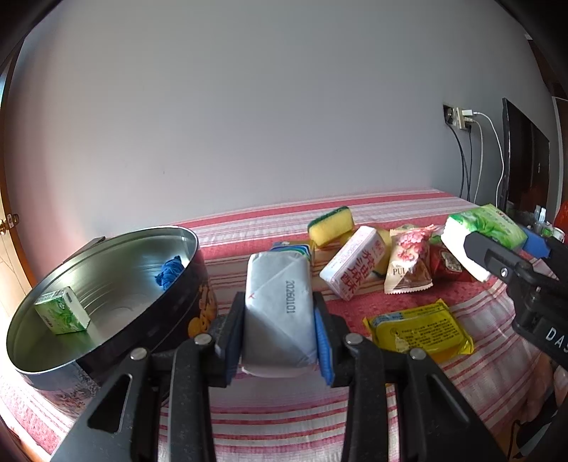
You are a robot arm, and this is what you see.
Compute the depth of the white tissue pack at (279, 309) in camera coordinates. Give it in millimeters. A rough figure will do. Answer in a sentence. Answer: The white tissue pack at (279, 309) has a depth from the camera of 102mm.
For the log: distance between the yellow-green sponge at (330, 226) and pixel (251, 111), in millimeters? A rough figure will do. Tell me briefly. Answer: Straight-line distance, the yellow-green sponge at (330, 226) to pixel (251, 111): 379mm.
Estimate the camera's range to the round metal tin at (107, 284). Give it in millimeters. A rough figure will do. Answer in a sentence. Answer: The camera is separated from the round metal tin at (107, 284) by 245mm.
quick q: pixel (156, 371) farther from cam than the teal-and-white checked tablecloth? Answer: I don't see any teal-and-white checked tablecloth in this image.
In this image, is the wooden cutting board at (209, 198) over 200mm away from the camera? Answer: I can't tell, because I don't see any wooden cutting board.
